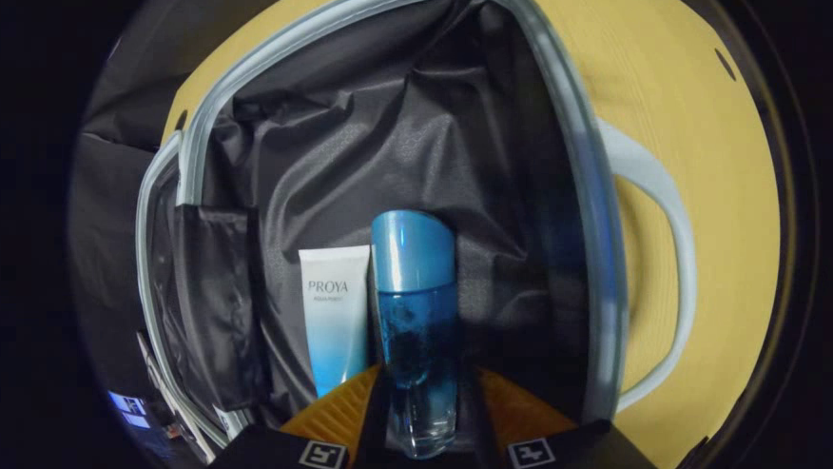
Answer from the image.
> For my lab report, what is the width of the blue bottle?
1.4 inches, roughly.
> Compute the depth of the blue bottle in camera coordinates.
5.0 inches or so.
